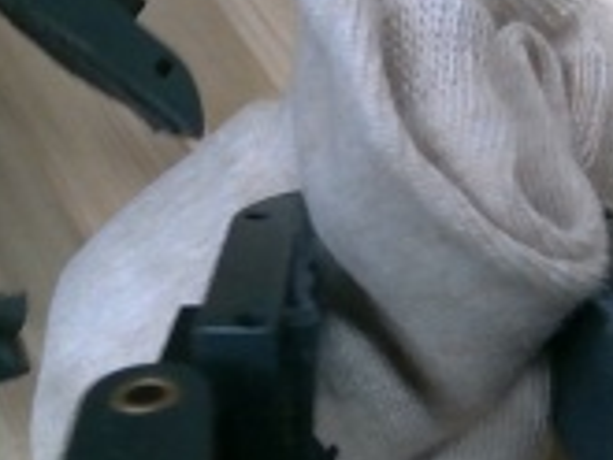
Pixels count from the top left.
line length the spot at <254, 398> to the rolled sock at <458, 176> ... 2.8 centimetres
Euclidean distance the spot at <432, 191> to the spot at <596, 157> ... 4.2 centimetres
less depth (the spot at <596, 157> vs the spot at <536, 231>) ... the spot at <536, 231>
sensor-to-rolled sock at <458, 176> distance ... 7.7 centimetres
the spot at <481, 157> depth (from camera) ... 7.7 centimetres
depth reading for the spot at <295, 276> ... 7.8 centimetres
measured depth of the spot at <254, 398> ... 6.8 centimetres
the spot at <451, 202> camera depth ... 7.3 centimetres
